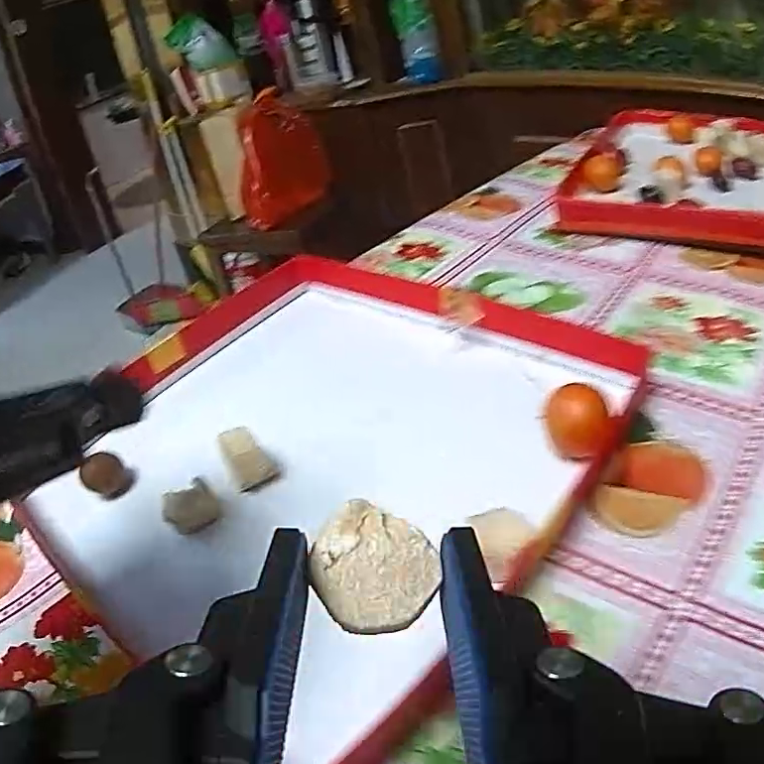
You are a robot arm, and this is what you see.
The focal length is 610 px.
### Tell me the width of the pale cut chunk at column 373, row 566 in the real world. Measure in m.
Probably around 0.026 m.

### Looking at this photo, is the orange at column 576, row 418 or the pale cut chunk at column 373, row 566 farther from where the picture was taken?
The orange is further.

